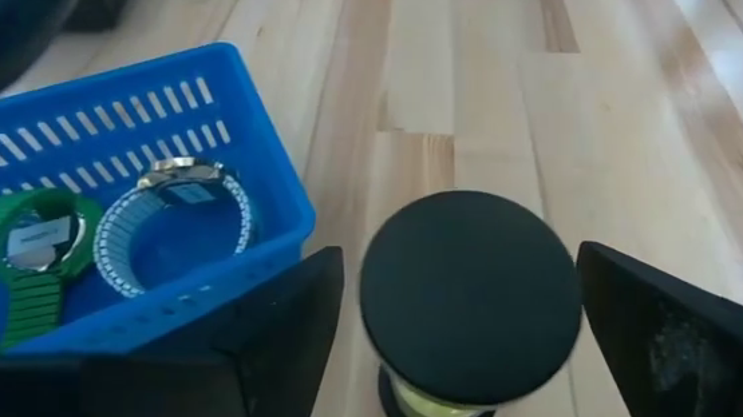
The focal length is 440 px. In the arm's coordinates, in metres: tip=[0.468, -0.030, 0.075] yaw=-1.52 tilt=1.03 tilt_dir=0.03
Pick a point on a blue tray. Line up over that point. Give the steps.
Blue tray: pixel (85, 130)
Spot straight below the gripper: (465, 261)
Gap right in the picture: about -0.156 m
Gap up in the picture: about 0.081 m
Picture right, in the arm's axes = (cos(yaw), sin(yaw)) = (cos(-1.52), sin(-1.52)) = (0.051, -0.999)
Picture up, in the arm's axes = (-sin(yaw), cos(yaw)) = (0.999, 0.051)
Move = gap right * picture right + gap up * picture up = -0.156 * (0.051, -0.999) + 0.081 * (0.999, 0.051) = (0.073, 0.160) m
Goal = tip + move = (0.468, -0.030) + (0.073, 0.160) = (0.541, 0.130) m
Length of the move = sqrt(0.073^2 + 0.160^2) = 0.176 m
Lined up to begin with (within 0.02 m)? 0.176 >= 0.02, so no
